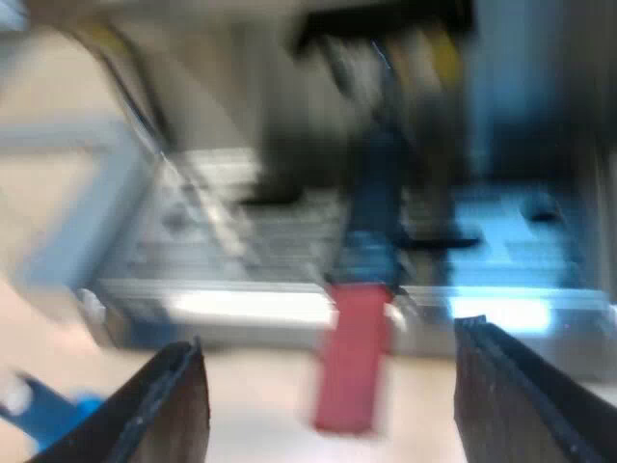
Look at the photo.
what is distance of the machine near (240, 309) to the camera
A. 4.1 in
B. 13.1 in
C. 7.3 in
B.
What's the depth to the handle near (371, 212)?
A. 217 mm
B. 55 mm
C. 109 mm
A.
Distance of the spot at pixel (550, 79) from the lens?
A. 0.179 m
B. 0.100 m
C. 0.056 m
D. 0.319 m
D.
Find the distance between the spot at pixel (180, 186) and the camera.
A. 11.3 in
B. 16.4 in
B.
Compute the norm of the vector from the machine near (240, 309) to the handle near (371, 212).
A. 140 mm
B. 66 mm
A.
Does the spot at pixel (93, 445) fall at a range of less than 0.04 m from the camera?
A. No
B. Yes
A.
